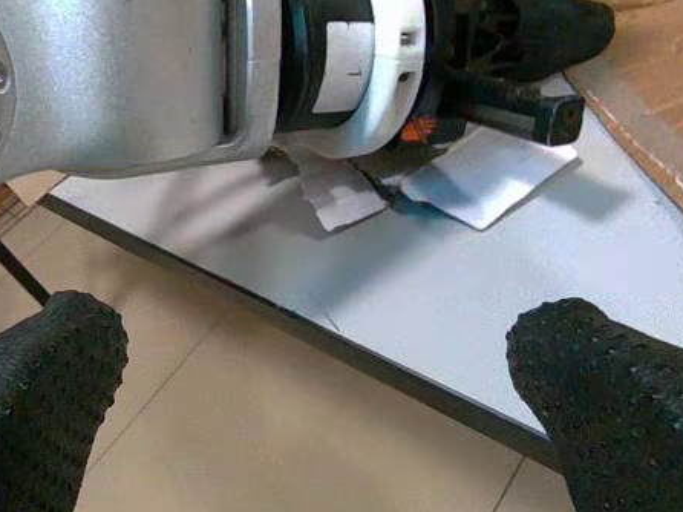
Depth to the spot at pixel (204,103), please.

Somewhere near 14.3cm.

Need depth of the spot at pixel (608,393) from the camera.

Roughly 8.0cm.

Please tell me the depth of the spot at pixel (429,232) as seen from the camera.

The camera is 18.7cm from the spot at pixel (429,232).

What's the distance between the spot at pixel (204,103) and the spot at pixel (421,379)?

The distance is about 8.7cm.

